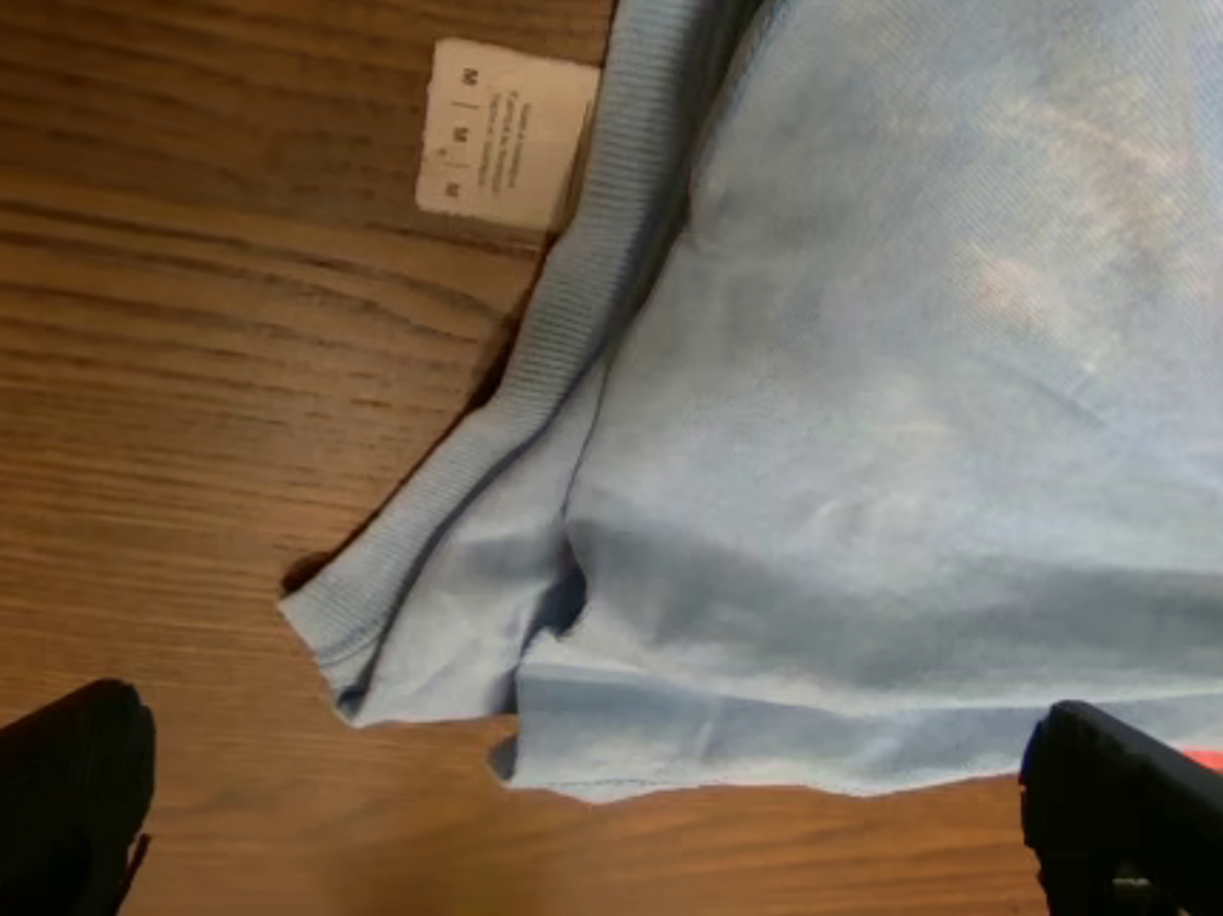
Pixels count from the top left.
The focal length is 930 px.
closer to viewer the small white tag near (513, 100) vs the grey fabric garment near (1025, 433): the small white tag
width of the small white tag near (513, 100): 0.023 m
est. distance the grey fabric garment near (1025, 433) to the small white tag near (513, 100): 0.120 m
